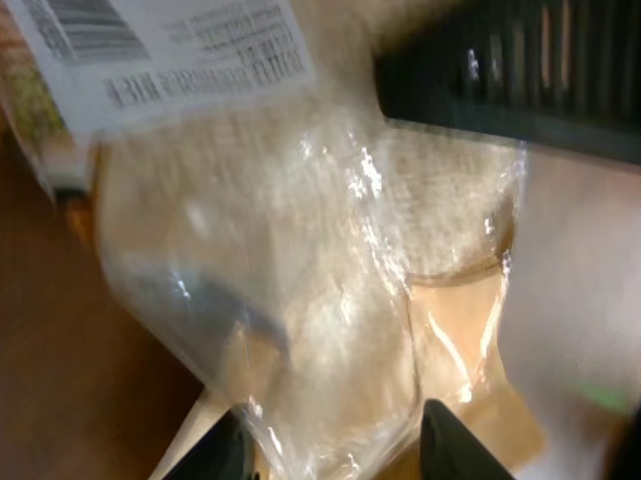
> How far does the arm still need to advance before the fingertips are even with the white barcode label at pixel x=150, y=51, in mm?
Around 59 mm to go.
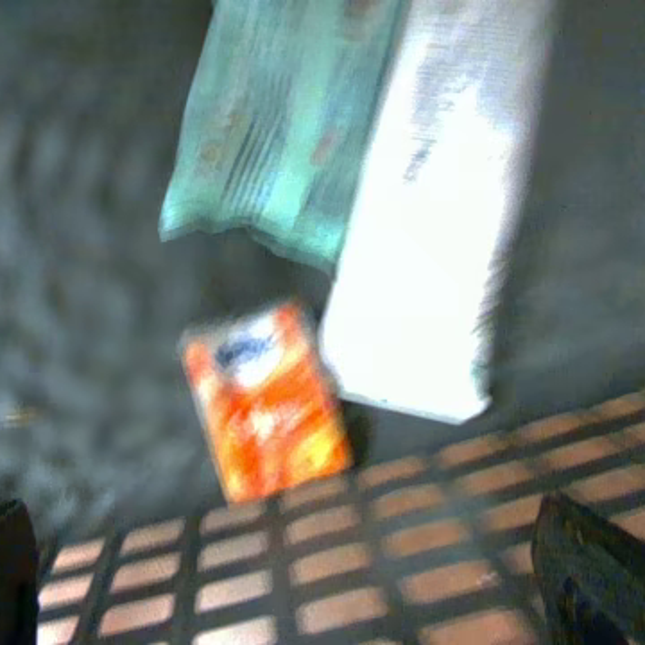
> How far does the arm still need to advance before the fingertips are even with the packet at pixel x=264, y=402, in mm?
Around 122 mm to go.
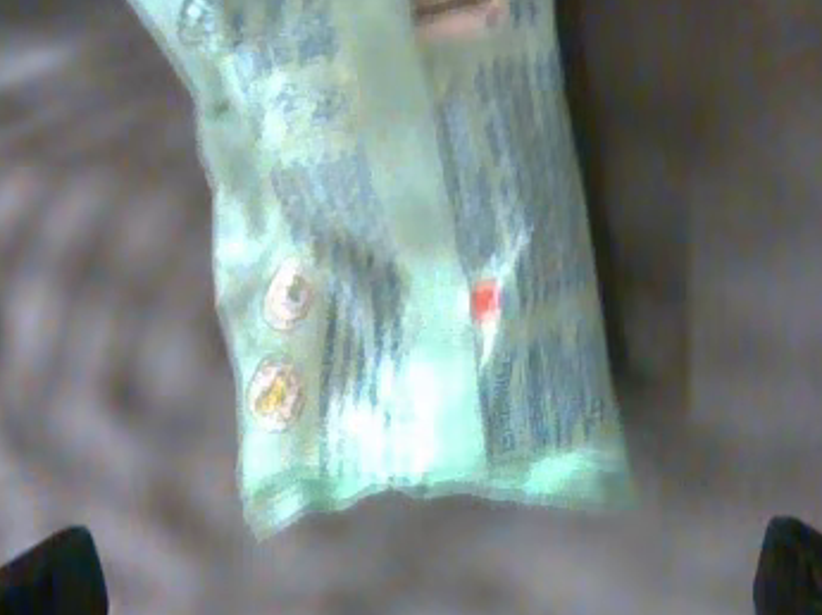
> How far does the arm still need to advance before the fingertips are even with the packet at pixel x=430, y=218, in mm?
Around 56 mm to go.
